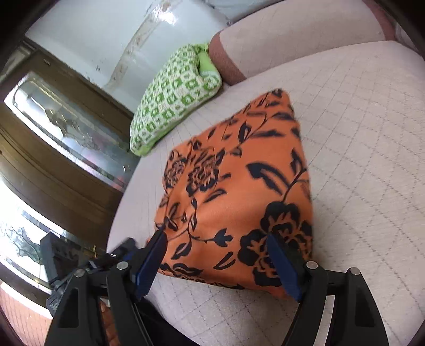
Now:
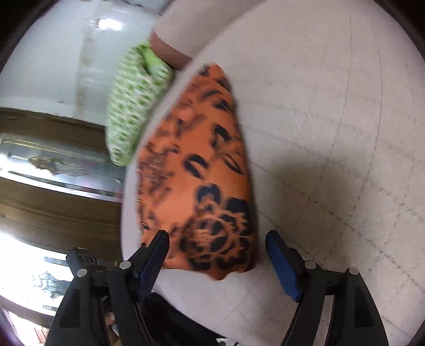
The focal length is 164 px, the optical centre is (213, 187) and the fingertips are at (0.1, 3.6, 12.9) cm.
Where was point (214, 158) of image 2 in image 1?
[294, 179]
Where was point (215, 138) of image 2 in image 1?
[293, 160]
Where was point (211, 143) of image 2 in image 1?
[290, 163]
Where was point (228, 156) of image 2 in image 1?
[305, 184]
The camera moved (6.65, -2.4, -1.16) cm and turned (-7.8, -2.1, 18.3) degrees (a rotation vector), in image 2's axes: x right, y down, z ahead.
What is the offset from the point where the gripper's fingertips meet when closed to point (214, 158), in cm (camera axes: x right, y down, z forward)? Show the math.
Match in image 1: (294, 179)
Lens distortion: too large to triangulate
Depth by eye ~ 14.2 cm
Right of the camera = (x - centre x) * depth / focal length = (214 - 213) * 14.2 / 164 = 0.1 cm
Down from the camera = (y - centre y) * depth / focal length = (158 - 187) * 14.2 / 164 = -2.5 cm
Offset = (right, down, depth) - fingertips = (0.1, -2.5, 14.2) - (0.1, 3.6, 12.9) = (0.0, -6.1, 1.3) cm
Between the fingers? no
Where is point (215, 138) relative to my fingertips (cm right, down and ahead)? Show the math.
Match in image 1: (293, 160)
Lens distortion: too large to triangulate
Depth by eye ~ 14.9 cm
Right of the camera ~ 0.1 cm
Down from the camera ~ -4.6 cm
Offset = (right, down, depth) - fingertips = (0.1, -4.6, 14.9) - (0.1, 3.6, 12.9) = (0.0, -8.2, 2.0) cm
Between the fingers? no
